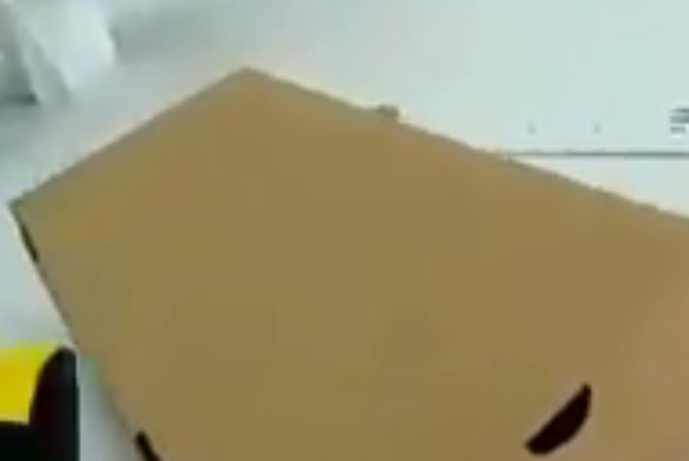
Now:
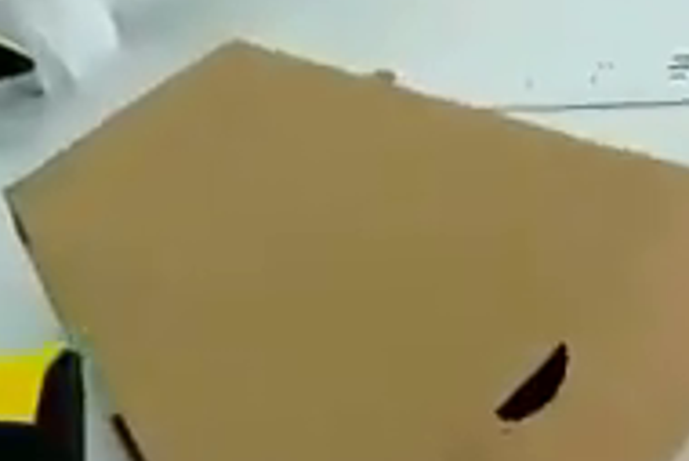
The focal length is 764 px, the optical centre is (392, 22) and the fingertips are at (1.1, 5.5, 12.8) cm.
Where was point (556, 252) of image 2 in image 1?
[573, 300]
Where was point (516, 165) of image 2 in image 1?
[530, 213]
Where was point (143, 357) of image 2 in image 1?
[160, 376]
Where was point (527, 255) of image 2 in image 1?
[545, 302]
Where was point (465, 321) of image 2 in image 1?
[486, 362]
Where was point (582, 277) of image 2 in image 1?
[599, 324]
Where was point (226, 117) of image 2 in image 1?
[238, 148]
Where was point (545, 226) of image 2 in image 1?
[567, 272]
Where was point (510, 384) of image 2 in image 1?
[537, 420]
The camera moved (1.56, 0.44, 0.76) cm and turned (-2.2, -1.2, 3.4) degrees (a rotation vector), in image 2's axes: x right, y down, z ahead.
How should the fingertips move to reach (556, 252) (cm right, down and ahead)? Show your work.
Match in image 1: (573, 300)
Lens distortion: too large to triangulate
Depth ≈ 18.4 cm
Right of the camera ≈ 4.1 cm
Down from the camera ≈ 5.8 cm
From the fingertips = (right, down, depth) − fingertips = (4.1, 5.8, 18.4) − (1.1, 5.5, 12.8) = (3.0, 0.3, 5.6) cm
Would closing now pinch that exact spot? no
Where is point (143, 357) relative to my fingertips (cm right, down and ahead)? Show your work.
Match in image 1: (160, 376)
Lens distortion: too large to triangulate
Depth ≈ 20.0 cm
Right of the camera ≈ -7.3 cm
Down from the camera ≈ 9.8 cm
From the fingertips = (right, down, depth) − fingertips = (-7.3, 9.8, 20.0) − (1.1, 5.5, 12.8) = (-8.4, 4.3, 7.2) cm
Would closing now pinch that exact spot? no
